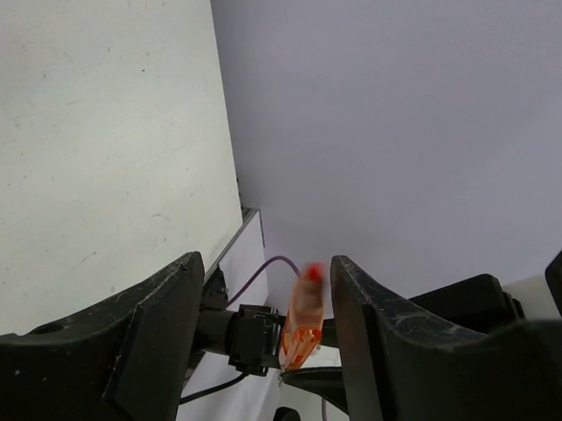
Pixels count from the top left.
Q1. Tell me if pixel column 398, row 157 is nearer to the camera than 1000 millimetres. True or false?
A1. True.

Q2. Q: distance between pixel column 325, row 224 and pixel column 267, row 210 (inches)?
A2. 4.6 inches.

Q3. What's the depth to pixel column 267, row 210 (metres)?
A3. 0.754 metres.

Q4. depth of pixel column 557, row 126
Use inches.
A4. 21.7 inches.

